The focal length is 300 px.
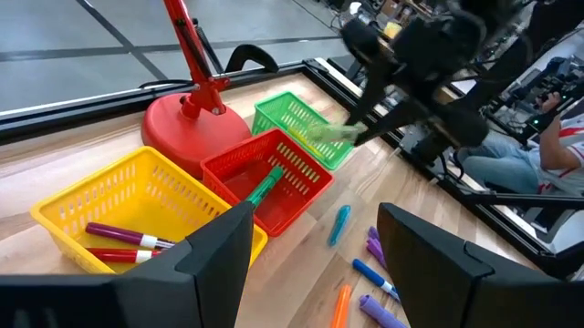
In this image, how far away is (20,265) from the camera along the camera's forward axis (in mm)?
229

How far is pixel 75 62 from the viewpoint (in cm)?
164.7

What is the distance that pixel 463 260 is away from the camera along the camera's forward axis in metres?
0.065

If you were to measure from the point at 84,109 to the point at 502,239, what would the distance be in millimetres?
812

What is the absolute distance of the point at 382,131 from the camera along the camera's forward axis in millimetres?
326

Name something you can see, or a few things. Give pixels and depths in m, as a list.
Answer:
- green marker (263, 188): 0.385 m

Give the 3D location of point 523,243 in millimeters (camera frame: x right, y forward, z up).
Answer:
(511, 651, -173)

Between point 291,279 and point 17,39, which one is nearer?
point 291,279

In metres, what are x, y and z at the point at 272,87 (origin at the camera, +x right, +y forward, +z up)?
(-0.046, 0.629, 0.169)

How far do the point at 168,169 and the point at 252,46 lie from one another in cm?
40.2

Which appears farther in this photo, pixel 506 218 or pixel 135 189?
pixel 506 218

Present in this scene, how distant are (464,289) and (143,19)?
2.842 metres

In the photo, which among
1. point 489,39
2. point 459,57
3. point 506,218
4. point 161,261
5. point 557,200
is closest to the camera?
point 161,261

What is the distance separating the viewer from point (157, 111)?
0.377 metres

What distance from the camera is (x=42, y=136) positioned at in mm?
309

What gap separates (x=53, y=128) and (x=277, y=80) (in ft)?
1.439

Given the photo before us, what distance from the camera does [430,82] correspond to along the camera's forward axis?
0.282 m

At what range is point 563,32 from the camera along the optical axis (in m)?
0.453
